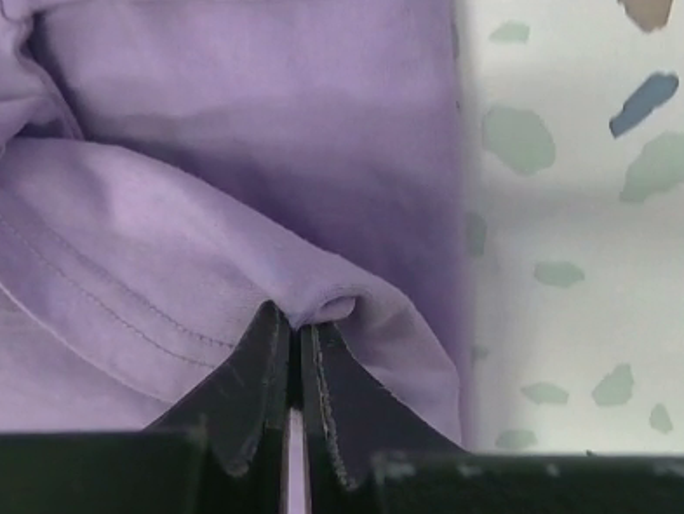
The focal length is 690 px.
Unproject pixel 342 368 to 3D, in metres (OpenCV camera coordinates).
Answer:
(0.000, 0.017, 0.104)

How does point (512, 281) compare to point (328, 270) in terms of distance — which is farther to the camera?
point (512, 281)

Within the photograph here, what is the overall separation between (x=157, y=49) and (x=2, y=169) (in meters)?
0.05

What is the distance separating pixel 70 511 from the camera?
0.03 metres

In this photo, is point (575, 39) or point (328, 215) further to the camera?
point (328, 215)

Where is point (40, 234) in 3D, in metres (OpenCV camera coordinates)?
(-0.077, -0.006, 0.171)

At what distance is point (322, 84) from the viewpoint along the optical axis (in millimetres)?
163

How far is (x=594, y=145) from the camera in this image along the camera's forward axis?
153 mm

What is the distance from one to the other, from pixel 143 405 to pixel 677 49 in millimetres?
159

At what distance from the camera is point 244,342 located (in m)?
0.12

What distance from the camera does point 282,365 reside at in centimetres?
10.8

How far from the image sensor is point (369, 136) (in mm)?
165

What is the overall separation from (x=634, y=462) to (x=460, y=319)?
0.15 m

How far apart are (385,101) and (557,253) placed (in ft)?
0.18

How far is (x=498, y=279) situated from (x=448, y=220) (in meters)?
0.02

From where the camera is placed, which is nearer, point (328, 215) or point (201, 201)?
point (201, 201)

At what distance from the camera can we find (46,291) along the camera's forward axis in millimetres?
169

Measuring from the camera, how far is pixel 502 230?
6.68 inches

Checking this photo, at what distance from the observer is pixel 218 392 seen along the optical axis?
0.306 feet

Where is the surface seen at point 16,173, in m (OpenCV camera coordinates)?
(-0.084, -0.022, 0.171)
